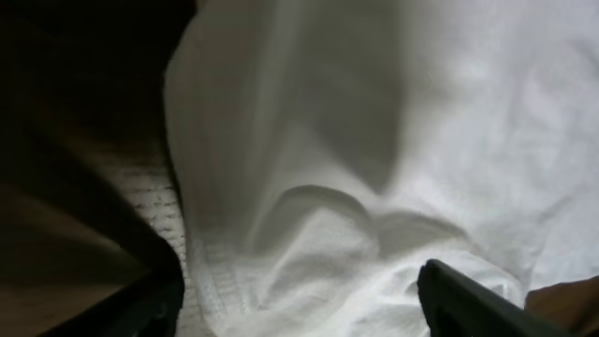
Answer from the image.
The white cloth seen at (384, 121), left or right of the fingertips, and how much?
right 28 millimeters

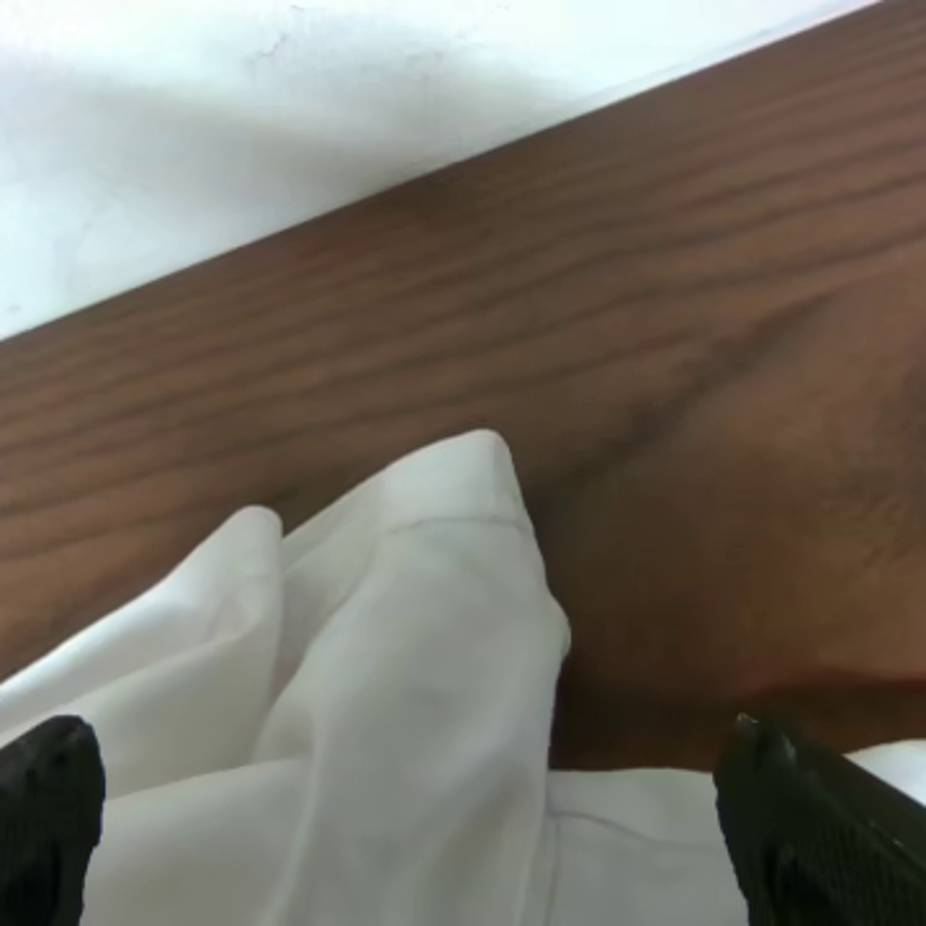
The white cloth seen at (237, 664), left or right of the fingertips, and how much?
left 29 millimeters

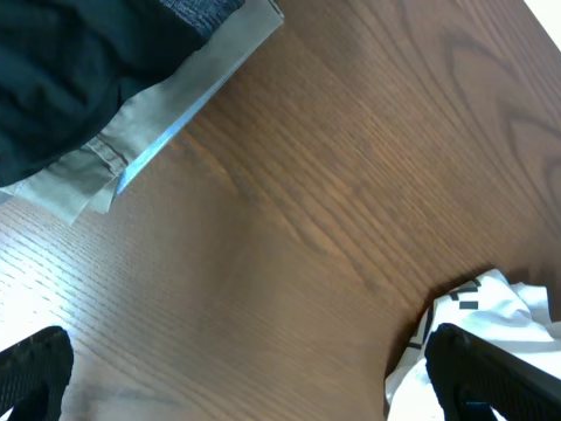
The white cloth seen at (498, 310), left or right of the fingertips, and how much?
right 270 millimeters

